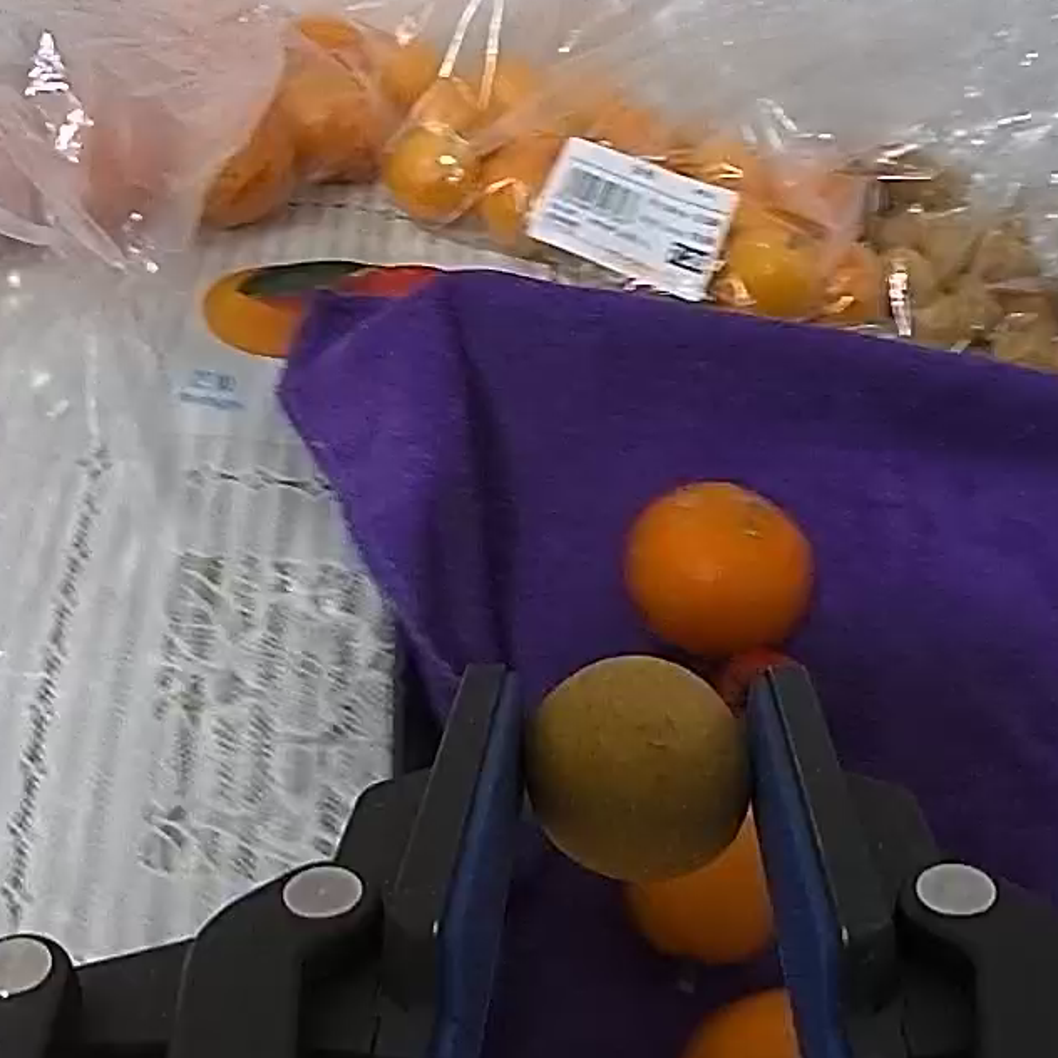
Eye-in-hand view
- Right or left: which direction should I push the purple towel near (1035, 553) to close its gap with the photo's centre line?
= left
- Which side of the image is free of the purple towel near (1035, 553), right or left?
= left
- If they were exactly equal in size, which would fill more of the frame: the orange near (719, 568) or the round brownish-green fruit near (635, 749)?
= the round brownish-green fruit
